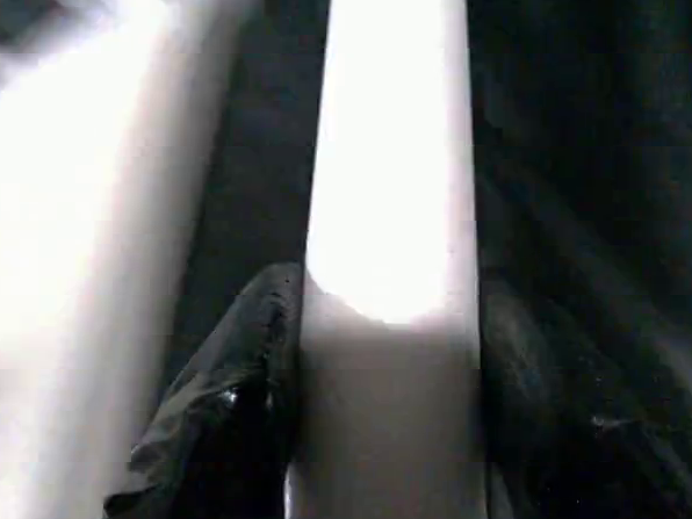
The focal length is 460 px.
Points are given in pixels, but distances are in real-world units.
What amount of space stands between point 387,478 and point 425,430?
0.039 ft

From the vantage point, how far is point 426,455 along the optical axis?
0.288 feet

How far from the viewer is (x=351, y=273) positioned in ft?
0.333

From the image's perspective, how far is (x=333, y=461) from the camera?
91mm

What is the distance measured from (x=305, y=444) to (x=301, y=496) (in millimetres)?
10

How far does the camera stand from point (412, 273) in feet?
0.330

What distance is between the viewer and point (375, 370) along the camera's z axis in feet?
0.306

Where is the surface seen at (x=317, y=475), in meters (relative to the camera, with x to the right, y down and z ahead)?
(-0.006, 0.043, 0.091)

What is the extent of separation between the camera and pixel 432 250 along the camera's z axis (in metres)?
0.102

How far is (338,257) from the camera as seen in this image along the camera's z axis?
103 mm

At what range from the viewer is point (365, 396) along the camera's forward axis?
9.2 centimetres

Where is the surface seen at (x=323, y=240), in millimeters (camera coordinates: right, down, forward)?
(-5, -4, 105)

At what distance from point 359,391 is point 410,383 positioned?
0.010 meters

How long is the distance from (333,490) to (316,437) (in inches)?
0.42

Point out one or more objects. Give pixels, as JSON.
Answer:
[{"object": "thinner loose leg", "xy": [388, 155]}]
